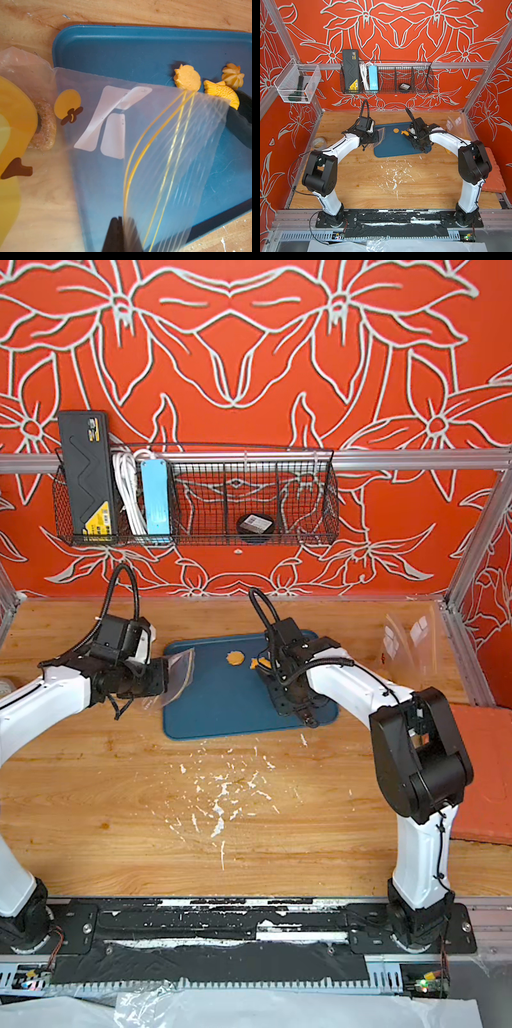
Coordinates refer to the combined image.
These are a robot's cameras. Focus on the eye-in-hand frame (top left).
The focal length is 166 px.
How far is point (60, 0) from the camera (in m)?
0.203
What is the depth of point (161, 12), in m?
0.256
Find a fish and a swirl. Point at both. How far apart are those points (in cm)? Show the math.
Fish: at (221, 93), depth: about 25.3 cm
Swirl: at (233, 75), depth: about 26.7 cm
Difference across the image: about 4.1 cm
Depth difference = 26.7 - 25.3 = 1.4 cm
Distance = sqrt(difference across the image^2 + depth difference^2) = sqrt(4.1^2 + 1.4^2) = 4.3 cm
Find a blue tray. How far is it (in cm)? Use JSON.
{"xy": [141, 46], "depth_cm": 23.0}
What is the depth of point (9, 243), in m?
0.159
